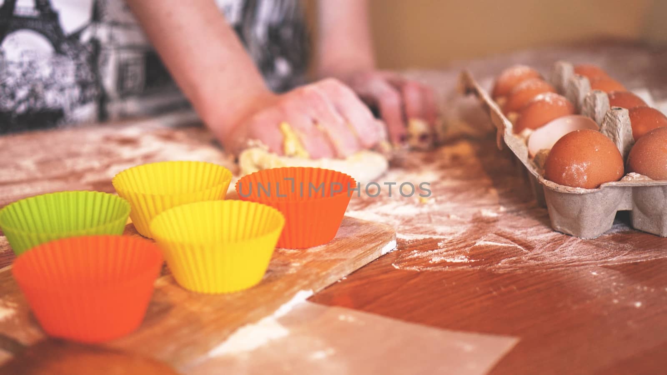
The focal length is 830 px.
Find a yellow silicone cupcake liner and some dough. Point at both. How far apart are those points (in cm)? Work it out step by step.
Yellow silicone cupcake liner: pixel (219, 243), depth ≈ 41.9 cm
Dough: pixel (302, 158), depth ≈ 62.2 cm
Difference in the image plane ≈ 6.0 cm
Depth difference = 62.2 − 41.9 = 20.3 cm
Straight-line distance = √(difference in the image plane² + depth difference²) = √(6.0² + 20.3²) = 21.2 cm
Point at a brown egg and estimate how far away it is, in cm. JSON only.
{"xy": [583, 160], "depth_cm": 47.7}
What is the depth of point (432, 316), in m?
0.42
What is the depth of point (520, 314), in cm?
42.0
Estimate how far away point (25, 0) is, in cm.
77.0
